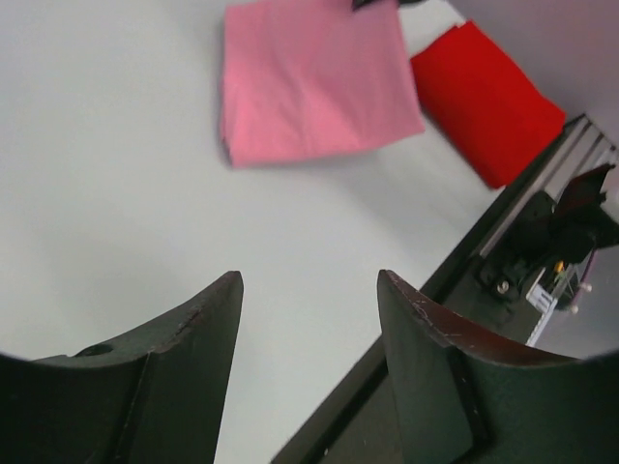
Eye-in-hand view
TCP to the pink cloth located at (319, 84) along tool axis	0.323 metres
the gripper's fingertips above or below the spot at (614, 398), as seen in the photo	above
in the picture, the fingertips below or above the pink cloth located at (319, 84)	below
